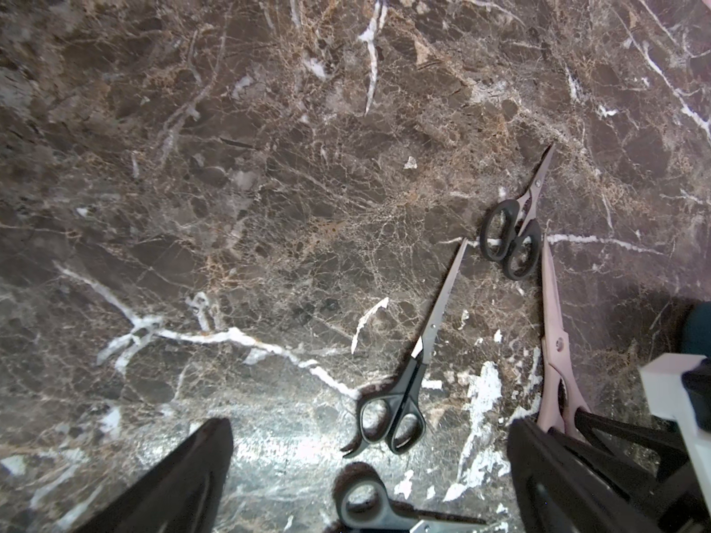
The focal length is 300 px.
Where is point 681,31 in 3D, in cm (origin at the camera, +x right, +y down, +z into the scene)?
(35.0, -23.7, 30.5)

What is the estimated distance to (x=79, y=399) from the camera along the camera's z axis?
155 mm

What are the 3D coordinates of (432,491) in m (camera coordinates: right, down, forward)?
(0.058, 0.157, 0.221)

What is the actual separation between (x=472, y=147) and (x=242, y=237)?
0.579 feet

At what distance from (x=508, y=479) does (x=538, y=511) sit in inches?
8.02

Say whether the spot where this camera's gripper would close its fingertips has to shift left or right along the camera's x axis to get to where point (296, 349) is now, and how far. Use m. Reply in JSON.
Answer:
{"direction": "left", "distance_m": 0.041}

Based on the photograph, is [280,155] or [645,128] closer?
[280,155]

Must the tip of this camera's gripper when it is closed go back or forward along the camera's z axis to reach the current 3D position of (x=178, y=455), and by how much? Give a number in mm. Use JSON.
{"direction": "back", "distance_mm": 17}

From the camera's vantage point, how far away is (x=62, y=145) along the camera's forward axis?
151mm

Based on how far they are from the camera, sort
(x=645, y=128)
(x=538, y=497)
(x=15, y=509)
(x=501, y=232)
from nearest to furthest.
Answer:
(x=538, y=497)
(x=15, y=509)
(x=501, y=232)
(x=645, y=128)

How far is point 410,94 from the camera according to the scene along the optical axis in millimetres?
208

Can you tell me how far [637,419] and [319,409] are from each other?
339 mm

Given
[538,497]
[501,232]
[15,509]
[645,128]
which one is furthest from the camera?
[645,128]

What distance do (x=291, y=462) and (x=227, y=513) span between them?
42 millimetres

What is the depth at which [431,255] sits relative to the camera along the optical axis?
0.216 m

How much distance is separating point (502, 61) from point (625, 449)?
0.328 m

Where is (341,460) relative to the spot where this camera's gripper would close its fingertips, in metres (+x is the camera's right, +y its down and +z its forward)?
(-0.013, 0.070, 0.103)

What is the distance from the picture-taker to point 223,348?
17.5 centimetres

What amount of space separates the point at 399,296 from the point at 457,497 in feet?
0.512

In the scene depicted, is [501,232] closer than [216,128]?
No

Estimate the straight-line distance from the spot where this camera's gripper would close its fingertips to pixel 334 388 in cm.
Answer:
10.5

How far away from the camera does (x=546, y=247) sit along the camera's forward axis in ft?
0.814

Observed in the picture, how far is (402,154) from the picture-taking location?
207 millimetres

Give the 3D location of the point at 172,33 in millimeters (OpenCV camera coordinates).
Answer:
(-97, -117, 164)

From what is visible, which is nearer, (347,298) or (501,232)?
(347,298)

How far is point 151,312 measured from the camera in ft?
0.538

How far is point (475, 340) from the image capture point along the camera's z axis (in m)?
0.229
